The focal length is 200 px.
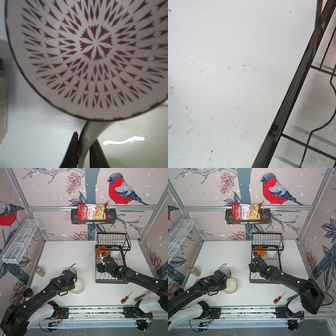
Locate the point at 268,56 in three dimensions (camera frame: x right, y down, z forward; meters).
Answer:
(0.027, -0.038, 0.299)

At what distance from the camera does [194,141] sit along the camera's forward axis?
0.902 ft

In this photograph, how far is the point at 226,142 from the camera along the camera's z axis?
0.264 metres

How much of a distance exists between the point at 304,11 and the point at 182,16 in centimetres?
20.1

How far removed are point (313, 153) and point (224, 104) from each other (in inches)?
5.12

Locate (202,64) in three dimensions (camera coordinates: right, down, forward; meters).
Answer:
(-0.068, -0.028, 0.318)

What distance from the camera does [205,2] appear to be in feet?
1.206

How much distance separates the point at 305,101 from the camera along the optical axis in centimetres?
25.9

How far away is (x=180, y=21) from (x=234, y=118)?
186 mm

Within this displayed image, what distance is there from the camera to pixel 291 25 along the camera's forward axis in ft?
1.024

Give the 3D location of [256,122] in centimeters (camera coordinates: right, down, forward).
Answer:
(0.9, 4.6, 26.5)

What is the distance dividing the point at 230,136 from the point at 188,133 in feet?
0.178

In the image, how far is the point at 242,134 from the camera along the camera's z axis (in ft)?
0.864

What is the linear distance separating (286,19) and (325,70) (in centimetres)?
10.6

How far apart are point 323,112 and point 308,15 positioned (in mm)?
152

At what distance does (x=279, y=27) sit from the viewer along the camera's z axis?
1.036 feet

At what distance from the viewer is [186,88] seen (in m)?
0.307

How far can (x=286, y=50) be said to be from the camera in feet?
0.973
